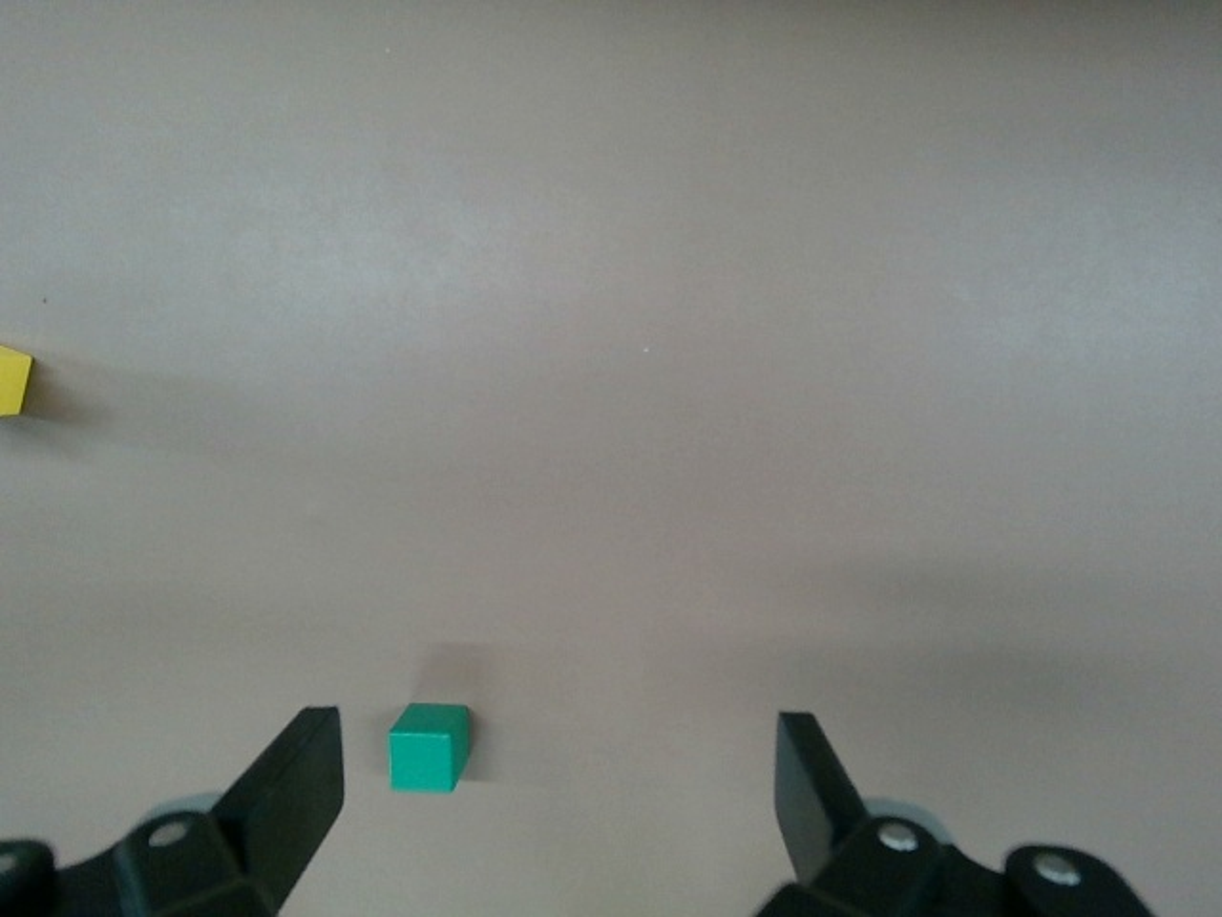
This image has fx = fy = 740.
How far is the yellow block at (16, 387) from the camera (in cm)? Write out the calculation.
Physical size ~ 4.8 cm
Edge pixels: (16, 352), (16, 413)
Size in pixels = 413 - 352 = 61 px
Distance = focal length * physical size / size in pixels = 740 * 4.8 / 61 = 58.2 cm
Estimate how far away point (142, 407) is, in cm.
58.4
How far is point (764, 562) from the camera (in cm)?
57.9
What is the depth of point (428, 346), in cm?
56.8
